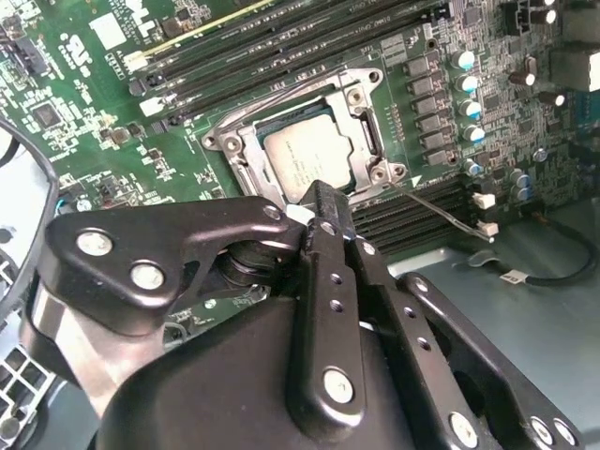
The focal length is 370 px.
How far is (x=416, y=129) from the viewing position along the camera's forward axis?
0.210 metres

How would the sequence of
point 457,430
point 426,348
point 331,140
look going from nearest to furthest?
point 457,430
point 426,348
point 331,140

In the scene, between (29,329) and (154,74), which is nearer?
(29,329)

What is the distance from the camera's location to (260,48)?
184mm

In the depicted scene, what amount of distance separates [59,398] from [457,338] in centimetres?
28.1

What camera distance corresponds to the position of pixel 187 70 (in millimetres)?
187

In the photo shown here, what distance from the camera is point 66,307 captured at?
6.6cm

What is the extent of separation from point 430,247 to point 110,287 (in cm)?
22.2

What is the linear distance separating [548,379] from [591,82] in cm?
13.8

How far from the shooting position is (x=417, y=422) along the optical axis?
6.8cm

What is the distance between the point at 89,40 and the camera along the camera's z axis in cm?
18.2

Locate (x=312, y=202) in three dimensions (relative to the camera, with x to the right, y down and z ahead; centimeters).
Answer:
(0.6, -0.8, 14.9)

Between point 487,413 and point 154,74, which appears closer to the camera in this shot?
point 487,413

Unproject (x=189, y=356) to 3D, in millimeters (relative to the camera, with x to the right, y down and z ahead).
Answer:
(-18, 23, 63)

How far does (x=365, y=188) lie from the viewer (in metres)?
0.221

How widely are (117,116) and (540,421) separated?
21.7 centimetres

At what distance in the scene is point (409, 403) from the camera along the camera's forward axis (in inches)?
2.82

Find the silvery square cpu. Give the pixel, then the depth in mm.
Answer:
(305, 159), 207 mm
